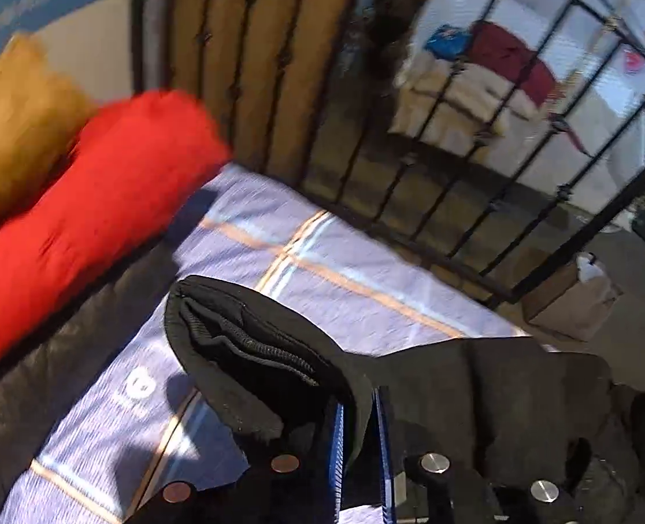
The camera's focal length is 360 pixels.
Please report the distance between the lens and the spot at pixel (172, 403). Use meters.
0.277
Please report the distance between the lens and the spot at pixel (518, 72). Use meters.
1.062
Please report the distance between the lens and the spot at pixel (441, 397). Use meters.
0.255
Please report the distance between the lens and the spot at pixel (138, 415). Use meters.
0.262
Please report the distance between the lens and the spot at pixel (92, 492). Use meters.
0.204
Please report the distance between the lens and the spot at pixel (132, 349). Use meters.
0.297
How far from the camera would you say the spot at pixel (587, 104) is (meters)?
1.143
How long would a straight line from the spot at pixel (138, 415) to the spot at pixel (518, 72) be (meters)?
1.485
